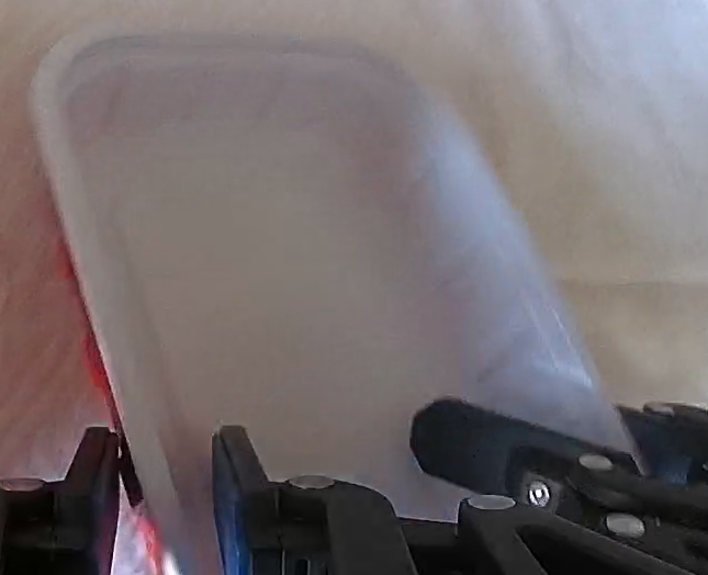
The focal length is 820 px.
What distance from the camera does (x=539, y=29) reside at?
34.4cm

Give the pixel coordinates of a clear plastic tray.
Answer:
(271, 239)

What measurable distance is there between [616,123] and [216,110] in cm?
22.5

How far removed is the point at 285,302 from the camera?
200mm

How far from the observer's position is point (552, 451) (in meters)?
0.167

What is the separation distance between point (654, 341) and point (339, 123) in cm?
17.9

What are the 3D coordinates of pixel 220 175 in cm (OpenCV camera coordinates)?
(-3.3, -2.8, 20.0)

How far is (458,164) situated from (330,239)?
0.039 metres

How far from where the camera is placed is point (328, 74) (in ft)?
0.675

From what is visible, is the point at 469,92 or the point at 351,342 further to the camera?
the point at 469,92

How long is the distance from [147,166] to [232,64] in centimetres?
3.2

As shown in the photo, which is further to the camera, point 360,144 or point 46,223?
point 360,144

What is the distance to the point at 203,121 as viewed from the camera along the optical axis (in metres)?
0.196

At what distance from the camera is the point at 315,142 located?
0.212m

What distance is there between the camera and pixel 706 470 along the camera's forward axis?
183mm

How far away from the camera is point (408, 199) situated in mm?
219

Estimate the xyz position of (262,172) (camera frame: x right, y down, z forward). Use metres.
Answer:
(-0.023, -0.029, 0.207)

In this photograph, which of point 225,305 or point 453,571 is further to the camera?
point 225,305
